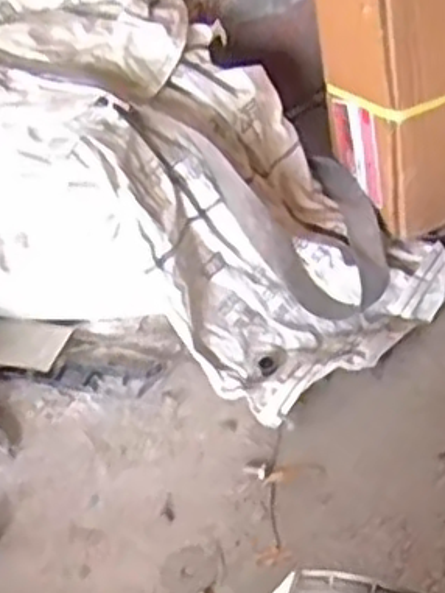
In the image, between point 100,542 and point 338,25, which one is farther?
point 338,25

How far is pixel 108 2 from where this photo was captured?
4.103ft

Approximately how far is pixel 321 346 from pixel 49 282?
355mm

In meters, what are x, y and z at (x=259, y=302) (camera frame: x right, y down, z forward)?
(0.047, 0.009, 1.141)

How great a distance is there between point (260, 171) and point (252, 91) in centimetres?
11.3

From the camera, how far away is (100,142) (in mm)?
1034

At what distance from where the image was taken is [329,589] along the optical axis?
16.96 inches

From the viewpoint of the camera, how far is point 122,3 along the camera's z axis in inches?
49.15

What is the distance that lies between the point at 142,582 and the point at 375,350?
0.400 metres

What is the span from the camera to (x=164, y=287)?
1.032 m

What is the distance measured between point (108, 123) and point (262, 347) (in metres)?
0.325

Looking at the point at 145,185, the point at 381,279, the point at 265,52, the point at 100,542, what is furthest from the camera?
the point at 265,52

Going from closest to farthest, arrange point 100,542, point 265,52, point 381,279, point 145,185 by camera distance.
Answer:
point 100,542 → point 145,185 → point 381,279 → point 265,52

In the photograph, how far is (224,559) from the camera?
35.58 inches

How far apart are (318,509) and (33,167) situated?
0.511 meters

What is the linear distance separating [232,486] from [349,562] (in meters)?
0.172

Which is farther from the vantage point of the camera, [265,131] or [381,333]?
[265,131]

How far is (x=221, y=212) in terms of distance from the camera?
1111 millimetres

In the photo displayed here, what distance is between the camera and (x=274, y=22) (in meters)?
1.493

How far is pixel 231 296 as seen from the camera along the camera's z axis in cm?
111.9

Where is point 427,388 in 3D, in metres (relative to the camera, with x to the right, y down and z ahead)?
(0.248, 0.111, 1.059)

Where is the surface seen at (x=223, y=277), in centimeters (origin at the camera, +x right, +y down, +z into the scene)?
(0.2, -2.2, 111.9)
